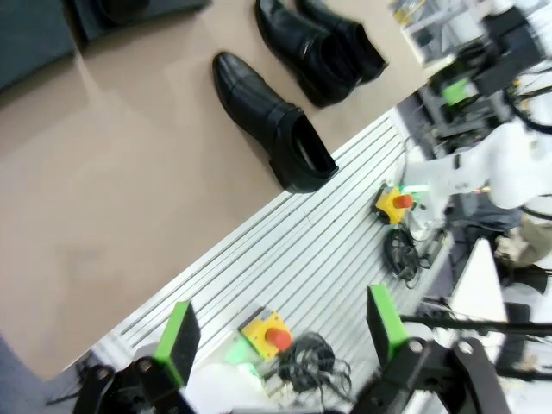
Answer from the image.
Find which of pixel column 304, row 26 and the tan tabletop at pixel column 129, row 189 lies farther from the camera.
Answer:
Pixel column 304, row 26 lies farther out.
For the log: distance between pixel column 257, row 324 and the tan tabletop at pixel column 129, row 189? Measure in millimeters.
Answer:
Best guess: 351 mm.
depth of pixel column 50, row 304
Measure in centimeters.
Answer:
About 31.9 cm.
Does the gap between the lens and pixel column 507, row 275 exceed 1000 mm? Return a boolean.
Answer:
true
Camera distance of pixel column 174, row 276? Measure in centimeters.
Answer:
The depth is 41.9 cm.
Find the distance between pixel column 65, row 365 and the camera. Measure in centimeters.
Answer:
Depth: 31.6 cm.
